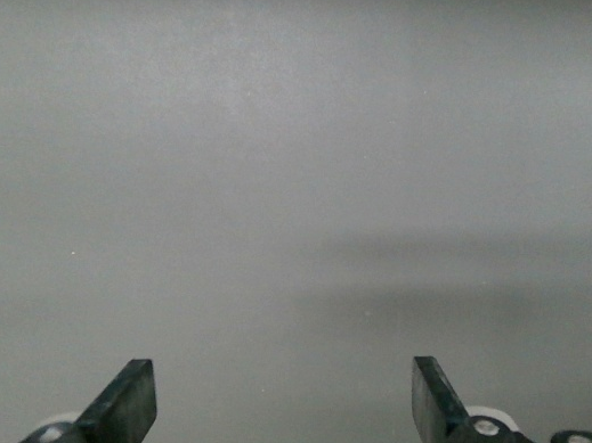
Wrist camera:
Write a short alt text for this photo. A robot gripper's two dark fingers in front of a plain, smooth grey surface.
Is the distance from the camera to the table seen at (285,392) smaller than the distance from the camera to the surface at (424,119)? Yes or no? no
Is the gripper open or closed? The gripper is open, with a wide gap between its fingers.
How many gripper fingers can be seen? Two gripper fingers can be seen.
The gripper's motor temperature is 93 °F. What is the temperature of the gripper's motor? 93 °F
